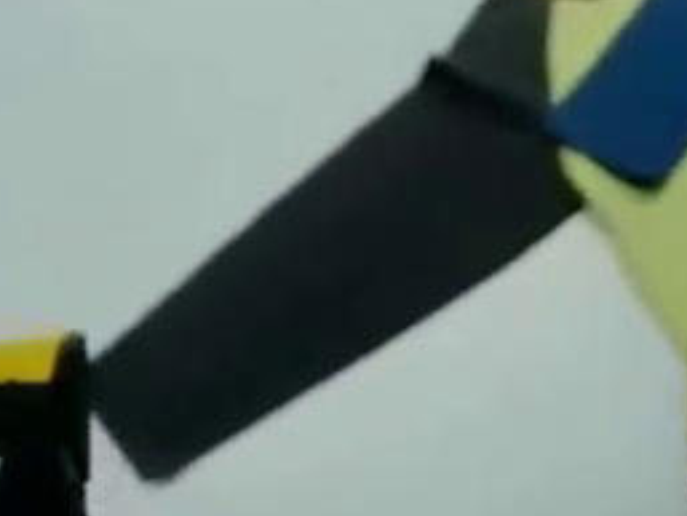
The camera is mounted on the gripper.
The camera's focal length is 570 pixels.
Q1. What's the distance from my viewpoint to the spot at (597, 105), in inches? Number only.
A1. 13.4

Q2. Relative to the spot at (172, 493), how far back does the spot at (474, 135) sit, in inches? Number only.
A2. 2.5

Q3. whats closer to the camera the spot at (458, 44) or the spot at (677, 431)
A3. spot at (677, 431)

